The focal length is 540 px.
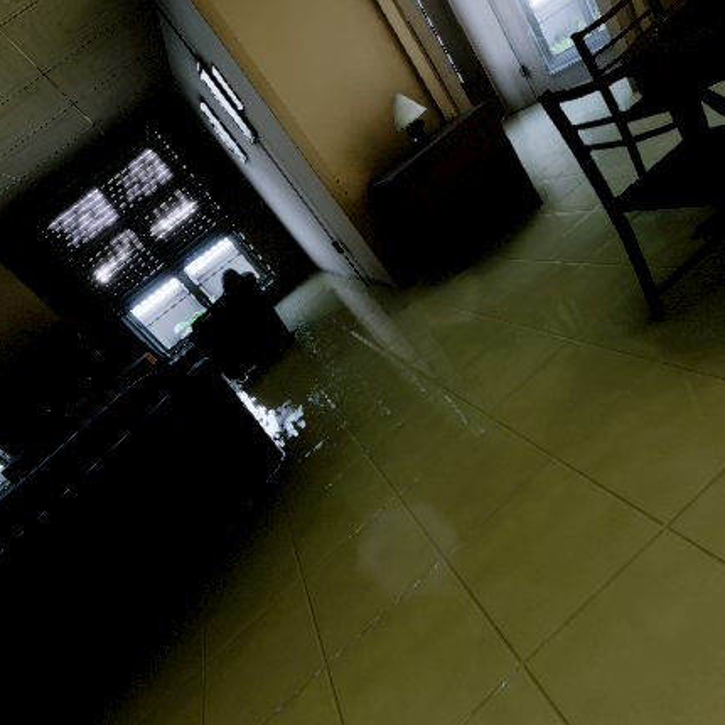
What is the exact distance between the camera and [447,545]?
5.73ft

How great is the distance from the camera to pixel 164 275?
7.82 meters

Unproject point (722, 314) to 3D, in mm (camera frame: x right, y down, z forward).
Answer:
(1255, -166, 1746)

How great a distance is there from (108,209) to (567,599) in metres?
7.69

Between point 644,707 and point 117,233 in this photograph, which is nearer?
point 644,707

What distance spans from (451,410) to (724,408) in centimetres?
120

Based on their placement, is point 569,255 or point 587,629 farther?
point 569,255

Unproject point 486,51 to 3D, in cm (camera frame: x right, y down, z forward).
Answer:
(186, -448, 802)

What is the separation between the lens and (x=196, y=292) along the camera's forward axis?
804 centimetres

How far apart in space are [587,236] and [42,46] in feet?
13.2

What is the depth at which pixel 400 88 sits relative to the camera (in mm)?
4244

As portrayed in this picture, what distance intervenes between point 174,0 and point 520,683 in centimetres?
480

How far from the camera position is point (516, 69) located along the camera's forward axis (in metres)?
7.70

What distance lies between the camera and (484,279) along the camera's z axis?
11.5 feet

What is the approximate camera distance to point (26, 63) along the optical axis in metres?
4.35

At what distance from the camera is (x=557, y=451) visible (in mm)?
1756

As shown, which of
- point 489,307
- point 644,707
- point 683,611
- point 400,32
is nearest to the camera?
point 644,707

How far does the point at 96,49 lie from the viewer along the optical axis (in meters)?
4.93

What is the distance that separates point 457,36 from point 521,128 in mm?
2267

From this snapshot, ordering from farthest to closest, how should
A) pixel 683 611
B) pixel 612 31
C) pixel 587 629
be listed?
pixel 612 31, pixel 587 629, pixel 683 611

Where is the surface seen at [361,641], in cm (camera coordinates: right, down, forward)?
(1, 89, 166)

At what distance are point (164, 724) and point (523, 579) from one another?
1.49 metres

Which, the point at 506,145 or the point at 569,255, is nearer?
the point at 569,255
